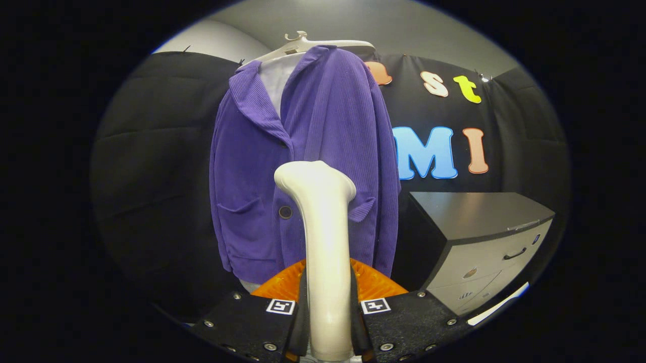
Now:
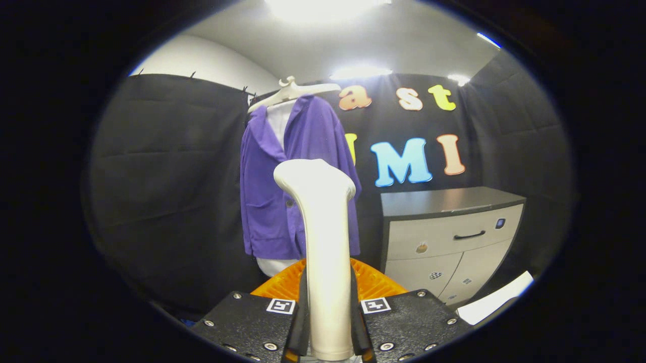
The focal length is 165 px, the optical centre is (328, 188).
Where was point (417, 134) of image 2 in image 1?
[443, 123]
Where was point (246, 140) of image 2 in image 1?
[224, 106]
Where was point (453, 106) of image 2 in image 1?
[478, 99]
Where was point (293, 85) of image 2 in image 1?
[304, 39]
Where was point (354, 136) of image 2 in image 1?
hidden
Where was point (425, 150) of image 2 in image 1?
[451, 142]
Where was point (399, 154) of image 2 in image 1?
[423, 143]
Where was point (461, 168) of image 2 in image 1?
[485, 167]
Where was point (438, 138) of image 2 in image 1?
[464, 130]
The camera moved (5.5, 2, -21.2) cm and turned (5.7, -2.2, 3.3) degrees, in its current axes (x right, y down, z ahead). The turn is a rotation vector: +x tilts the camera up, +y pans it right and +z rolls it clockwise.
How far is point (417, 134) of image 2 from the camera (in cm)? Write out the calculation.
Match in image 1: (443, 123)
Lens distortion: too large to triangulate
Estimated depth ~ 88.5 cm
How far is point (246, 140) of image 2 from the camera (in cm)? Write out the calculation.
Match in image 1: (224, 106)
Lens distortion: too large to triangulate
Estimated depth ~ 52.4 cm
